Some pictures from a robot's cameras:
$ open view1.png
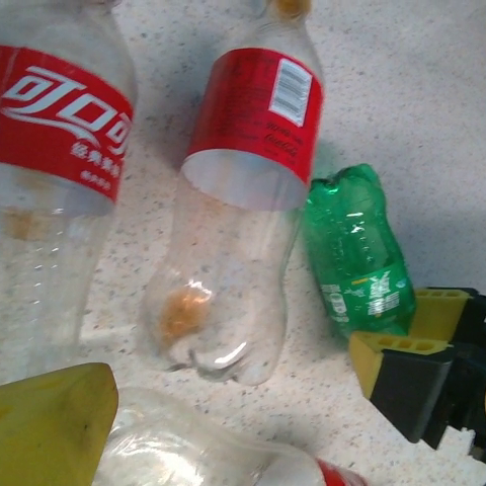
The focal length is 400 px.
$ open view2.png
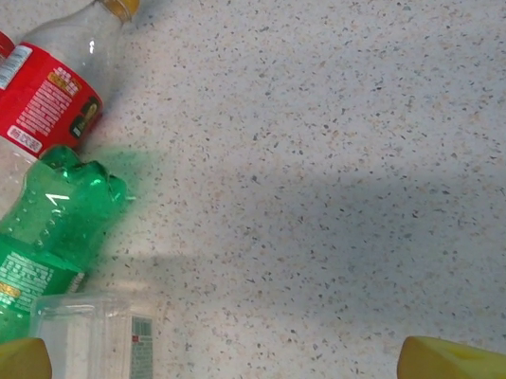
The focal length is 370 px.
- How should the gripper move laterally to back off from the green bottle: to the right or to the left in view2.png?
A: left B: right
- B
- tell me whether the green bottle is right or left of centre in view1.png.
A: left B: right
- B
